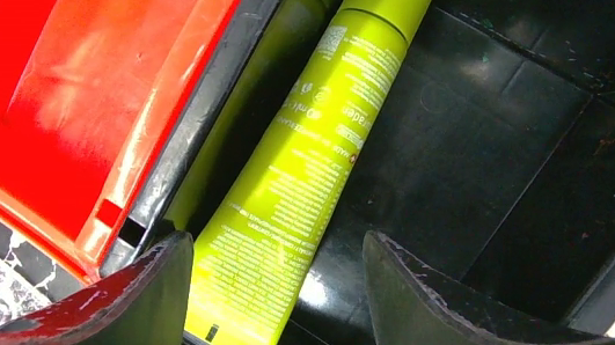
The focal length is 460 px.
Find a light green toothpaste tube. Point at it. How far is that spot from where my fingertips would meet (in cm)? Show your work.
Where the fingertips would meet: pixel (279, 244), depth: about 14.9 cm
Light green toothpaste tube: pixel (302, 169), depth: about 15.3 cm
Forward = object depth - fingertip depth = 15.3 - 14.9 = 0.4 cm
Right of the fingertips: about 0.8 cm
Down from the fingertips: about -2.5 cm
Distance = sqrt(forward^2 + right^2 + down^2) = sqrt(0.4^2 + 0.8^2 + (-2.5)^2) = 2.7 cm
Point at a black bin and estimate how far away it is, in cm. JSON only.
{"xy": [466, 158], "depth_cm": 18.0}
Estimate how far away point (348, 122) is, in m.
0.153
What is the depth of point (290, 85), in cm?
16.5
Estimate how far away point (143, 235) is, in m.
0.125
